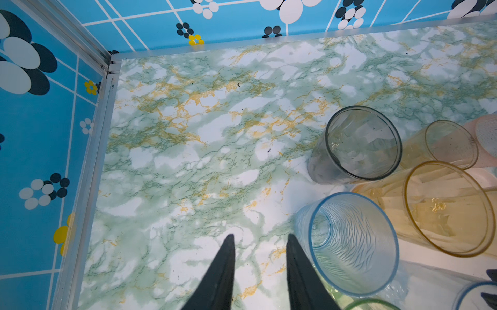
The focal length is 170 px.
After the translucent amber tumbler located at (446,195) and the frosted blue tumbler located at (345,235) trade places, the translucent amber tumbler located at (446,195) ends up on which side of where it started in the image, left or right?
A. left
B. right
A
Which direction, left or right, is a sideways-moving arm going if it passes over the translucent amber tumbler located at (446,195) before the frosted blue tumbler located at (345,235)?
A. right
B. left
B
